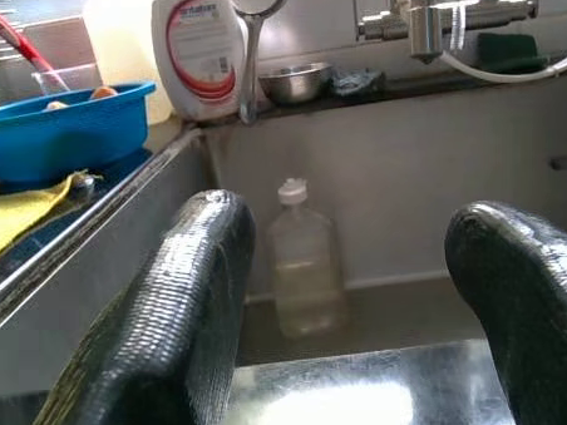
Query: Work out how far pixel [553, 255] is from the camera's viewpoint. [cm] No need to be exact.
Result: Approximately 7 cm.
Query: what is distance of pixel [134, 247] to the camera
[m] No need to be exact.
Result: Depth: 0.36 m.
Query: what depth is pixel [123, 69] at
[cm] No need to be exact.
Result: 56 cm, roughly.
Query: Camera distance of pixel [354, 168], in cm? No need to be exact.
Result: It's about 56 cm away.
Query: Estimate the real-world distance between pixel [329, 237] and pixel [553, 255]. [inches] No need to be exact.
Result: About 18 in apart.
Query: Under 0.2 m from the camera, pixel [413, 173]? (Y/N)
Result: N.
